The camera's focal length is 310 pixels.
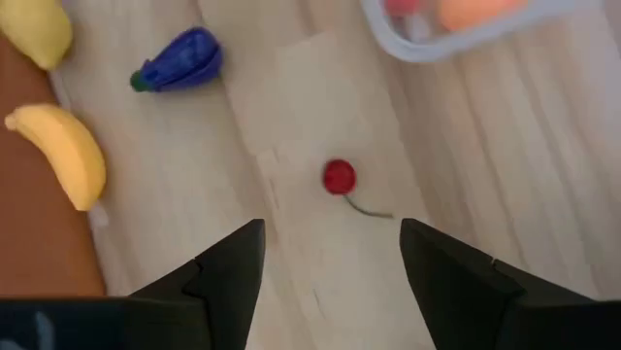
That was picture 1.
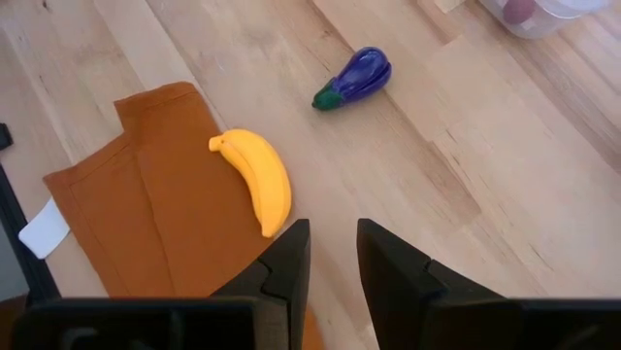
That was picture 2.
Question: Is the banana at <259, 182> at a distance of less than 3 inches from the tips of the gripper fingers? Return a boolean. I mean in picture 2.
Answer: False

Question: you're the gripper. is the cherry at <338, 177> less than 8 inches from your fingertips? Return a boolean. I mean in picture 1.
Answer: True

